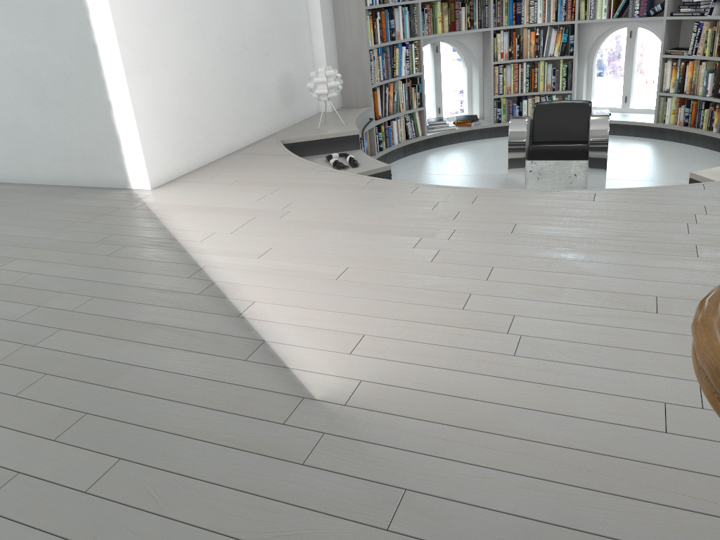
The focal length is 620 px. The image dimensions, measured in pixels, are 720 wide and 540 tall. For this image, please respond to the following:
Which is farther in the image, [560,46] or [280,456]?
[560,46]

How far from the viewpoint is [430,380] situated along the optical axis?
6.32ft

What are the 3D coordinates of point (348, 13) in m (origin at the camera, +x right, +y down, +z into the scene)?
(-0.12, -2.36, 6.19)

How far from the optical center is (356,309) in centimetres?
240

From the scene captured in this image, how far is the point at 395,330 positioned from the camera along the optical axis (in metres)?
2.22

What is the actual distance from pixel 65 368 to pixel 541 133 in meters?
4.71

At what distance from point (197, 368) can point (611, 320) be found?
143cm

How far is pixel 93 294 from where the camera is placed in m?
2.74

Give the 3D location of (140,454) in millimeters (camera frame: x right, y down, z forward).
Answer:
(-607, 563, 1726)

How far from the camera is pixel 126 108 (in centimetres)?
406

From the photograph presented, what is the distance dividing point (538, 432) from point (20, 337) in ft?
6.45

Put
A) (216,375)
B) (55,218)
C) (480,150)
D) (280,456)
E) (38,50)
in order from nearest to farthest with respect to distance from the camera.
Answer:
(280,456)
(216,375)
(55,218)
(38,50)
(480,150)

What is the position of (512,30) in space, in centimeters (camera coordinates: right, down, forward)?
(177, -255, 721)

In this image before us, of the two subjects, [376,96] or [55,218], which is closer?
[55,218]

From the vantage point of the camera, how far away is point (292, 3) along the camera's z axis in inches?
227

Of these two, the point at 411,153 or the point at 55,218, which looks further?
the point at 411,153

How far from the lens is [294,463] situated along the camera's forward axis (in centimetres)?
164

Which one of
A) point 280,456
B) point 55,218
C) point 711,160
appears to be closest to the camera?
point 280,456

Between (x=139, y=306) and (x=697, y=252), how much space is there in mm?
2336

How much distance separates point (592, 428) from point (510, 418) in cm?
21

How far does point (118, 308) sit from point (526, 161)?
3.92 metres

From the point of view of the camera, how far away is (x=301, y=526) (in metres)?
1.44

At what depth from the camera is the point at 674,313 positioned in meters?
2.16
